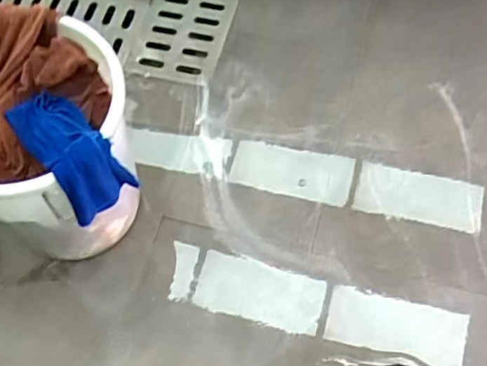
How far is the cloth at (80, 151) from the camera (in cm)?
99.9
